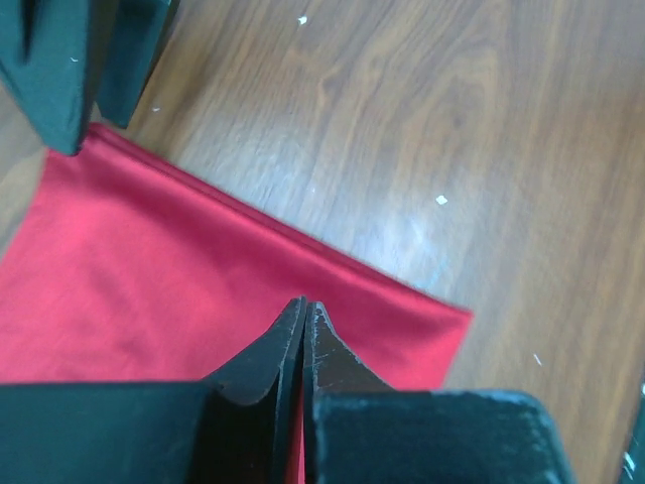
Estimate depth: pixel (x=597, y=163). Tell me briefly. From the viewpoint of this photo, pixel (x=597, y=163) is 25.9 centimeters away.
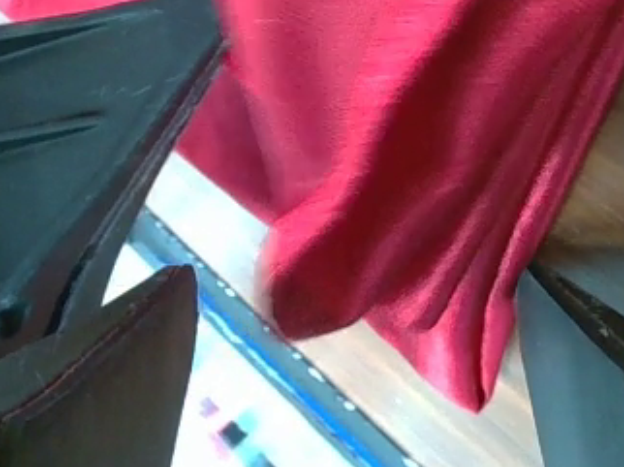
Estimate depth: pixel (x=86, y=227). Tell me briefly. From the viewpoint of this photo, pixel (x=86, y=227) is 16.6 centimeters away.
